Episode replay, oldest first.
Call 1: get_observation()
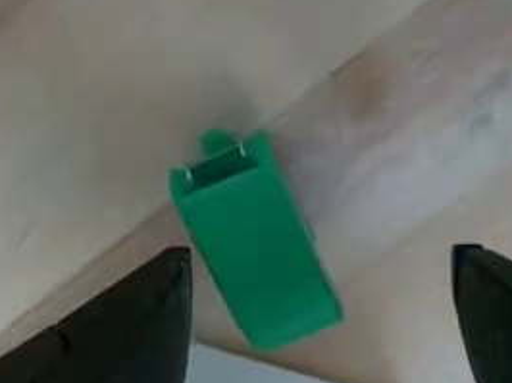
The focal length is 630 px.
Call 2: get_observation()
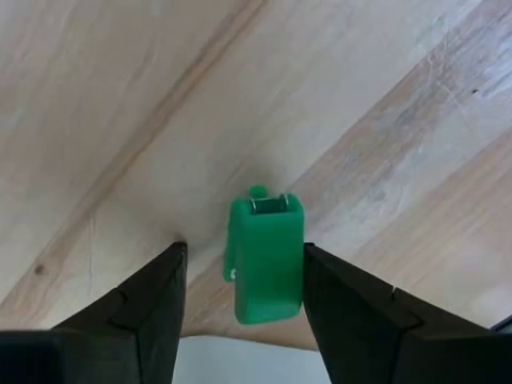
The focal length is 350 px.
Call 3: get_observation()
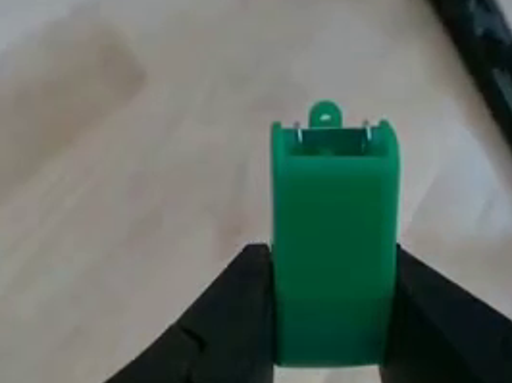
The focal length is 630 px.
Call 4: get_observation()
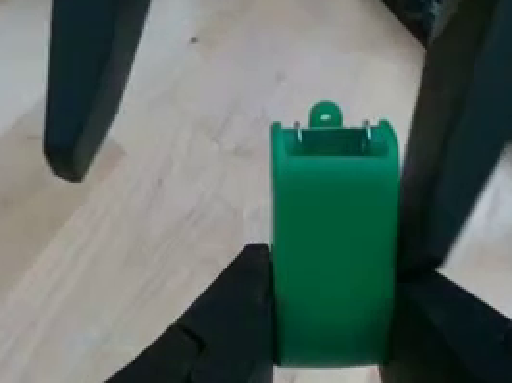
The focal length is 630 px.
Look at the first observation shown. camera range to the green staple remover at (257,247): 10.7 centimeters
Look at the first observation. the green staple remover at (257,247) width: 1.8 centimeters
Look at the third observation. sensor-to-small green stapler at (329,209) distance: 8.6 centimeters
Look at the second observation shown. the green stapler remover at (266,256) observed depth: 9.1 centimeters
